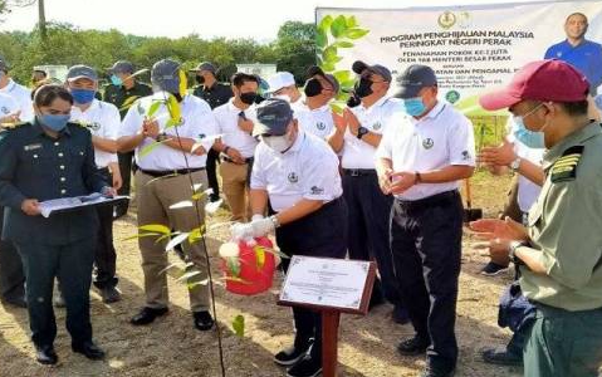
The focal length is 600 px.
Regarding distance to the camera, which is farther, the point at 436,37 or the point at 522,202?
the point at 436,37

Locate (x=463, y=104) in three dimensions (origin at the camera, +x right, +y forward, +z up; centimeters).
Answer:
(216, 782, 111)

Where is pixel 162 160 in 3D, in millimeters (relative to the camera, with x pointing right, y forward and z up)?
(-1073, 4686, 221)

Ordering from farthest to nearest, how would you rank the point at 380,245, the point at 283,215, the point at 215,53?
the point at 215,53, the point at 380,245, the point at 283,215

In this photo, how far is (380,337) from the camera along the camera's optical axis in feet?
14.7

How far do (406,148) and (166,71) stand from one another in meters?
1.98

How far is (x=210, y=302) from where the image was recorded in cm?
497

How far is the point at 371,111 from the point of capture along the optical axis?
5065 millimetres

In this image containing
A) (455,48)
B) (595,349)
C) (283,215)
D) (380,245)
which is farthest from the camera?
(455,48)

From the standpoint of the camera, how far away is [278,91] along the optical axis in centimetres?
652

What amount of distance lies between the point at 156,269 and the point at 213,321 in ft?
2.05

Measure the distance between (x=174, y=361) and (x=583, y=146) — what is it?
10.6 ft

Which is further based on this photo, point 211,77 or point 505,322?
point 211,77

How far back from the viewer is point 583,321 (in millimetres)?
2093

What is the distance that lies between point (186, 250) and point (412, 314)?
1788mm

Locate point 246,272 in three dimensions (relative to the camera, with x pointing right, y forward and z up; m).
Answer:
(-0.33, 3.65, -0.50)

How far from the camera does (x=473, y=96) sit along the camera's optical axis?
778cm

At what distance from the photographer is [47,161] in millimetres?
4024

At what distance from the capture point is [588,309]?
2089 mm

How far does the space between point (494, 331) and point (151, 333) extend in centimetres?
264

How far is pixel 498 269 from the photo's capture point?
5.78m

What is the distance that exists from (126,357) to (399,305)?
6.80 feet

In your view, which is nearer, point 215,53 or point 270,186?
point 270,186
